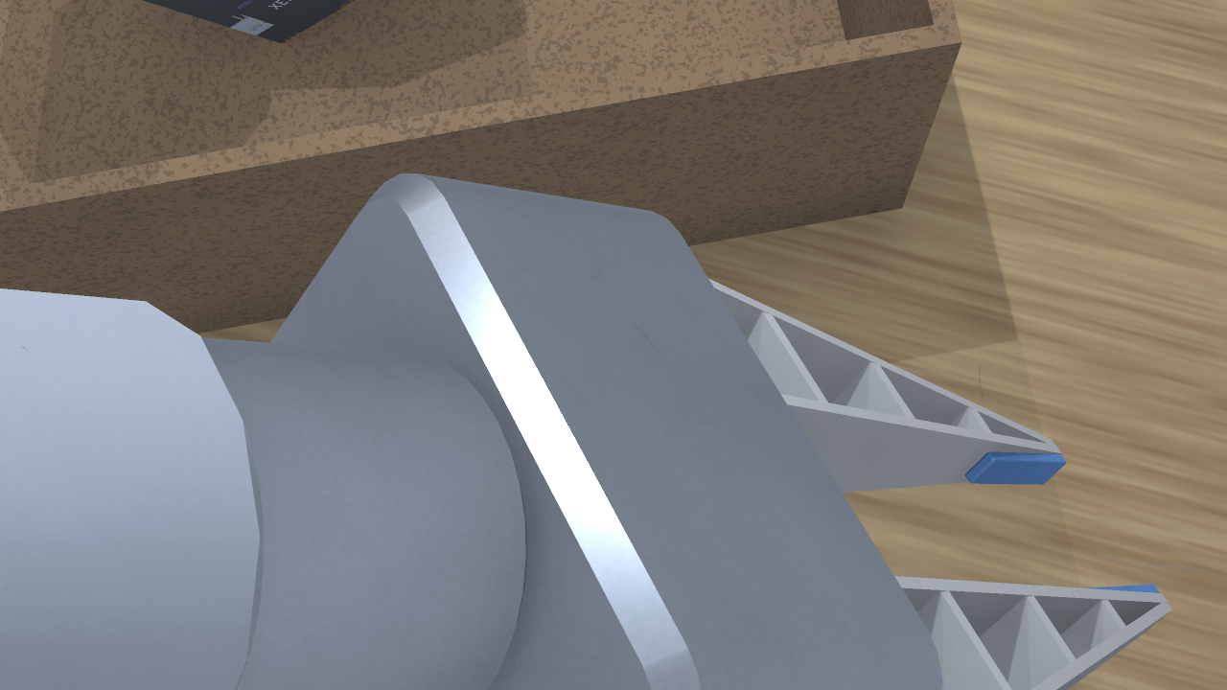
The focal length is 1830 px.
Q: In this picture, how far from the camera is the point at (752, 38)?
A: 579 millimetres, roughly.
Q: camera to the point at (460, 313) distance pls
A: Looks like 244 millimetres.
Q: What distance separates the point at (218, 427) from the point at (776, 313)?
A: Looks like 149 millimetres.
